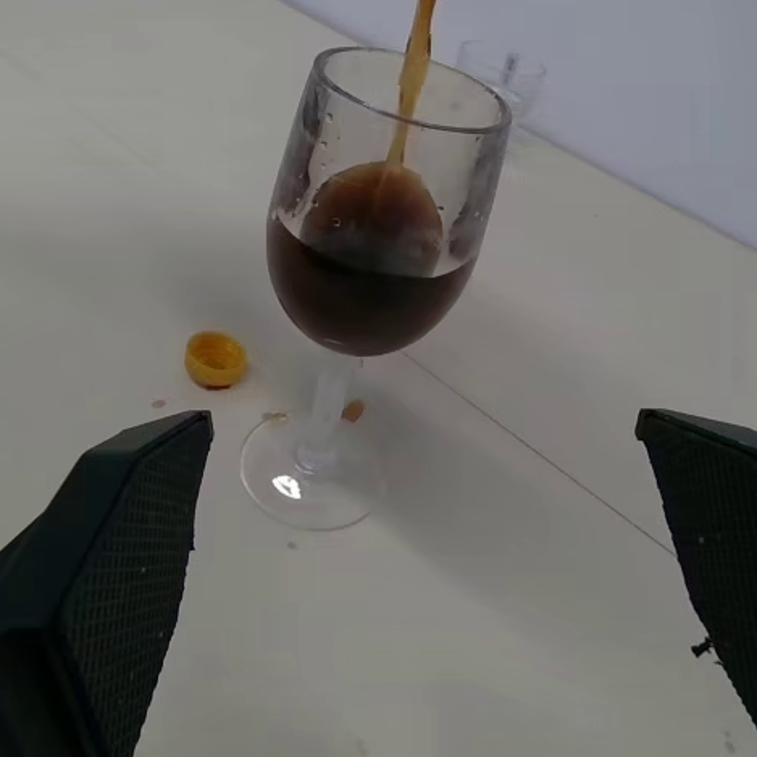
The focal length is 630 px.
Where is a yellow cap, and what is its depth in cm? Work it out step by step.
Position in the image: (217, 360)
Opposite edges: (184, 360), (246, 360)
Apparent size = 246 - 184 = 62 px
True size ≈ 3.0 cm
Depth = focal length × true size / apparent size = 630 × 3.0 / 62 = 30.5 cm
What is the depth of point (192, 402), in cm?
30.5
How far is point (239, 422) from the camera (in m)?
0.302
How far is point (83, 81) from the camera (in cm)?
52.0
